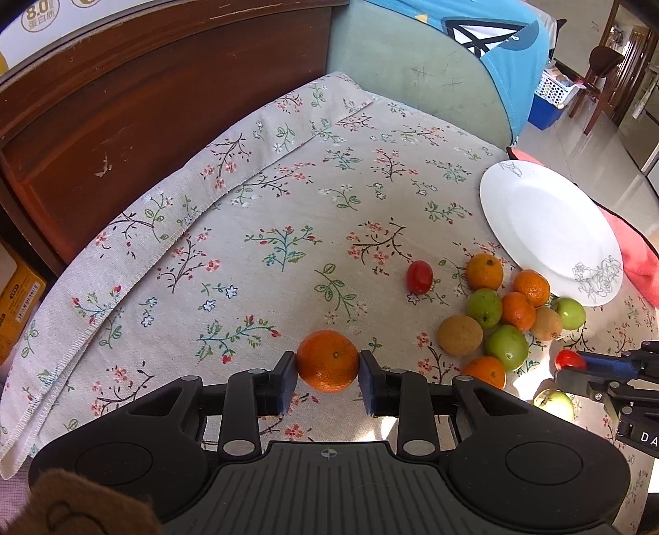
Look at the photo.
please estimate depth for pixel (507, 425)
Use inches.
2.5 inches

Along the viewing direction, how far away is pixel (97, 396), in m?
0.155 metres

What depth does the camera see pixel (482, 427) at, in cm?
6.4 centimetres

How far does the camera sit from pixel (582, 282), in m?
0.235 metres

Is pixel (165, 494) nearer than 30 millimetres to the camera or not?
No

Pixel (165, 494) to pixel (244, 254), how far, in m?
0.200 metres

